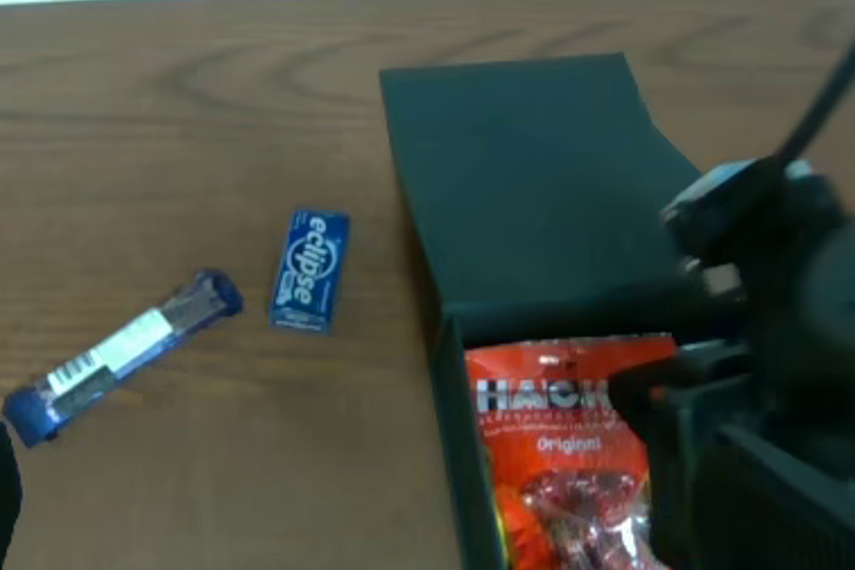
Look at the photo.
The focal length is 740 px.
The width across the blue wrapper at (304, 295) works out to 35 millimetres.
Seen from the camera, the blue wrapper at (304, 295) lies at a depth of 451 millimetres.
The real-world length of the blue wrapper at (304, 295) comes to approximately 78 millimetres.
